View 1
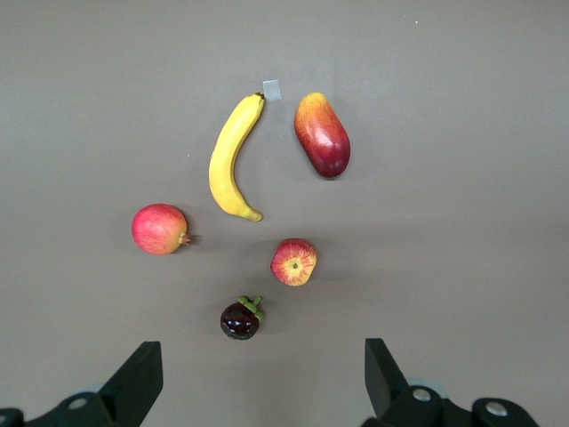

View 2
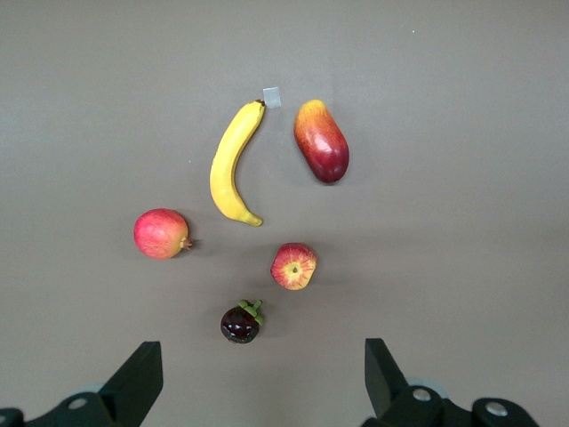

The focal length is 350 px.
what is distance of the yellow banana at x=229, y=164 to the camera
roughly 510 mm

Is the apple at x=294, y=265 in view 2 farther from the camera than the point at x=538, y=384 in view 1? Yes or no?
no

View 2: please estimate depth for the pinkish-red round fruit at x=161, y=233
roughly 497 mm

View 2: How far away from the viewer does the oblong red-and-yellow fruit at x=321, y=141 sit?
roughly 478 mm

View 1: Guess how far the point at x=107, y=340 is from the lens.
roughly 600 mm

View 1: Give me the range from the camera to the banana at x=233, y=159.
roughly 509 mm

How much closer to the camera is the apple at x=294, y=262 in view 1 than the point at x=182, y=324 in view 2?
95 mm

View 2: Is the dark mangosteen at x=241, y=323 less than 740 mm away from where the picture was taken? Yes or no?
yes

